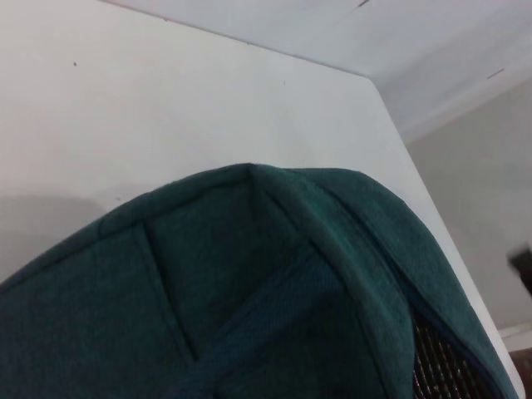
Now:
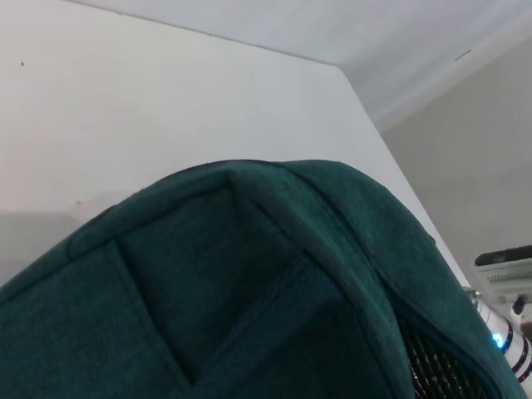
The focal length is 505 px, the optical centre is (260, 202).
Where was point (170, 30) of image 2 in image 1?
[212, 37]
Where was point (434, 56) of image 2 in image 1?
[466, 73]
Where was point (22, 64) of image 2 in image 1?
[74, 65]
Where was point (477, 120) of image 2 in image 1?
[505, 139]
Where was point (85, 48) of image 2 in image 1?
[133, 52]
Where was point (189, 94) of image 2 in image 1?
[225, 99]
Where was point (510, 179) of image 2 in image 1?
out of view
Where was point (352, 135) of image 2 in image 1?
[378, 147]
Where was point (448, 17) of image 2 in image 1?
[483, 36]
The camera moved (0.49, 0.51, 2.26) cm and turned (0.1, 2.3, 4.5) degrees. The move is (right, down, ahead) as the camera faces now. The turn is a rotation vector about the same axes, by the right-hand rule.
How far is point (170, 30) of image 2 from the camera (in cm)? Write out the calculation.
Same point in image 1: (212, 37)
Lens distortion: small
Corrected for the turn = (212, 37) rotated by (-0.1, -2.3, -4.5) degrees = (179, 42)
Shift in y = 42 − 30 = 12 px
Pixels from centre = 42 − 202 = -160 px
Depth = (focal length × move down − pixels from centre × move ahead) ÷ shift = (505 × 0.51 − (-160) × 2.26) ÷ 12 = (257.55 − (-361.6)) ÷ 12 = 619.15 ÷ 12 = 51.6 cm
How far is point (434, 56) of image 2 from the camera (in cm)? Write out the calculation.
Same point in image 1: (466, 73)
Lens distortion: small
Corrected for the turn = (466, 73) rotated by (-0.1, -2.3, -4.5) degrees = (432, 61)
Shift in y = 61 − 56 = 5 px, too small to triangulate
Depth by eye ≈ 106.8 cm
